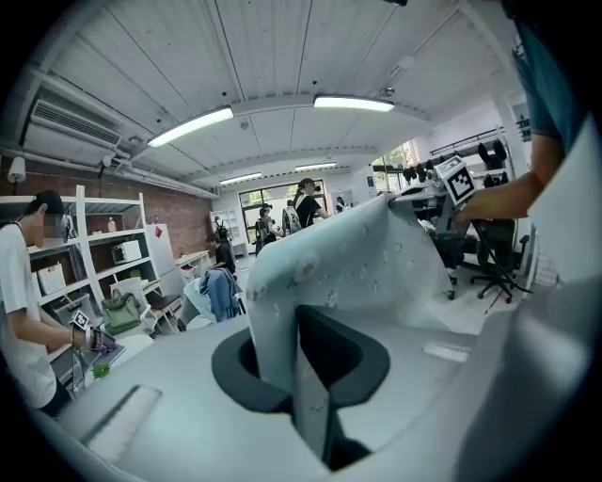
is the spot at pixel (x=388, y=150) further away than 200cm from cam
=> Yes.
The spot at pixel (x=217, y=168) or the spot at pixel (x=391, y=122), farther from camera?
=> spot at pixel (x=217, y=168)
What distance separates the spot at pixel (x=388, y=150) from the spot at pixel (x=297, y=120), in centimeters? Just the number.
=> 328
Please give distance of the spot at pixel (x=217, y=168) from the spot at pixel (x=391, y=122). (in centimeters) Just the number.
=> 446
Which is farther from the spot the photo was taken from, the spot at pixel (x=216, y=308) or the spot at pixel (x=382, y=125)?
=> spot at pixel (x=382, y=125)
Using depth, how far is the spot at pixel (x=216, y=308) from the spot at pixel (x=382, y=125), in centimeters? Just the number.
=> 432
